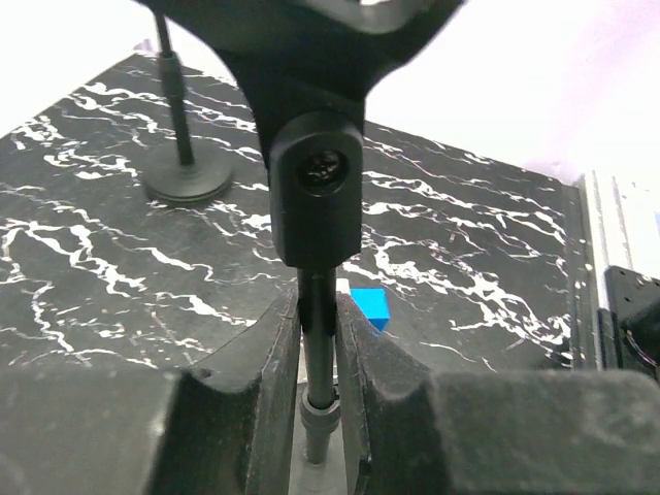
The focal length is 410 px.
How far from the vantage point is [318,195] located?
3.28 inches

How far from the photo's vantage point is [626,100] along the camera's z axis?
0.52m

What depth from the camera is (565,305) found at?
44.0cm

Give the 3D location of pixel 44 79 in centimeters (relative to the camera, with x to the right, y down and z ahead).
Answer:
(-37.5, -23.1, 53.9)

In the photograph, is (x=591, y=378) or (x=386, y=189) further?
(x=386, y=189)

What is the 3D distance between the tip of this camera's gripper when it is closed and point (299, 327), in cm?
1.3

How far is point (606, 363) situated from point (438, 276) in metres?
0.18

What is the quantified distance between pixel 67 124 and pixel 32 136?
0.04m

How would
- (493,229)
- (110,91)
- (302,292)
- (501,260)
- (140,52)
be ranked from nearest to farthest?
(302,292) → (501,260) → (493,229) → (110,91) → (140,52)

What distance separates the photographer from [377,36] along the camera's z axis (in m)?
0.06

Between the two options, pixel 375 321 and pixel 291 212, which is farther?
pixel 375 321

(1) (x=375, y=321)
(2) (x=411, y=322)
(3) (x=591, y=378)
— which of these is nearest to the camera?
(3) (x=591, y=378)

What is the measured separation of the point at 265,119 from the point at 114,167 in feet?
1.59

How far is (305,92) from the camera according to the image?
7.3 centimetres

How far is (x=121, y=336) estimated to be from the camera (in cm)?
35.8

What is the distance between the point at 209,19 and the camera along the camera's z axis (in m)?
0.06

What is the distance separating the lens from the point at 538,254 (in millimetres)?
484

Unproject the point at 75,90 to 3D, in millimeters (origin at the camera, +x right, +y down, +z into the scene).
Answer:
(-359, -234, 581)

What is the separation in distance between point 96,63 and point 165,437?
731 mm

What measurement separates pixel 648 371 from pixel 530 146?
337mm

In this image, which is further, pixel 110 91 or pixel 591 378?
pixel 110 91

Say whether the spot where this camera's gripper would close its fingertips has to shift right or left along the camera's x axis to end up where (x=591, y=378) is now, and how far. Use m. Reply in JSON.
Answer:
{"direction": "right", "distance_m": 0.025}

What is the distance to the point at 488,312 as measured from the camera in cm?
42.1

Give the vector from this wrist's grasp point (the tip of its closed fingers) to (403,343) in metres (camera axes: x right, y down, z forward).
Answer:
(0.080, 0.071, 0.238)

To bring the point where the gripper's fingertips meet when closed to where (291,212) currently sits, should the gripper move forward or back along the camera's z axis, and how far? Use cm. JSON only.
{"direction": "back", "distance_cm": 6.2}

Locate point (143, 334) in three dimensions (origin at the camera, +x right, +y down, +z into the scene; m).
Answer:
(-0.160, 0.075, 0.361)

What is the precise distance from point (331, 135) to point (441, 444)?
0.06m
